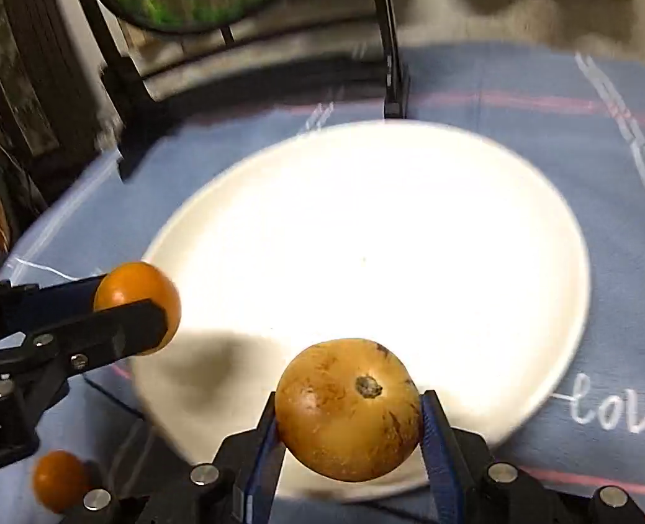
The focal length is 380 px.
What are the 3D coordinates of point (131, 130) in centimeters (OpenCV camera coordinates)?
(-25.6, -18.1, 44.4)

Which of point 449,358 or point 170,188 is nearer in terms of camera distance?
point 449,358

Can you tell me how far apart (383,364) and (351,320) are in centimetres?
8.8

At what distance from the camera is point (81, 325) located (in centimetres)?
10.2

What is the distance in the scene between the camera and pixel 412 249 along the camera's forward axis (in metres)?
0.220

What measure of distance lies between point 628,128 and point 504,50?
23.3 cm

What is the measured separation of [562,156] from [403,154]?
0.407 ft

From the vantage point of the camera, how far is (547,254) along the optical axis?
171 mm

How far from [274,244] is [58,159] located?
1629 millimetres

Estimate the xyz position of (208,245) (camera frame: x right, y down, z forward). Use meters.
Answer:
(-0.081, -0.013, 0.262)

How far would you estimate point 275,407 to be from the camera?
107mm

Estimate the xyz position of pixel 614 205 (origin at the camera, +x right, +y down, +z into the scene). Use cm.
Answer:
(19.1, -4.4, 19.7)

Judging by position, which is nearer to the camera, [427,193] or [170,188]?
[427,193]

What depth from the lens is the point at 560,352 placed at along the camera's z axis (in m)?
0.125

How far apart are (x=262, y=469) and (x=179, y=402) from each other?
0.344ft

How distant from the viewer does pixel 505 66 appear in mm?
370

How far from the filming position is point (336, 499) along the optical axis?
0.112 m

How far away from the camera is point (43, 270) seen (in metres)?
0.339

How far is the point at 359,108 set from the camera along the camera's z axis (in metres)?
0.386

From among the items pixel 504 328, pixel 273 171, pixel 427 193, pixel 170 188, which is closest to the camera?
pixel 504 328

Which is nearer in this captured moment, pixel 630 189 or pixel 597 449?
pixel 597 449

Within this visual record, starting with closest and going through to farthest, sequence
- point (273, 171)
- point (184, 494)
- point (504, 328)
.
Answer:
1. point (184, 494)
2. point (504, 328)
3. point (273, 171)

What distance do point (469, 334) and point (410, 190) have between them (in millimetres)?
118
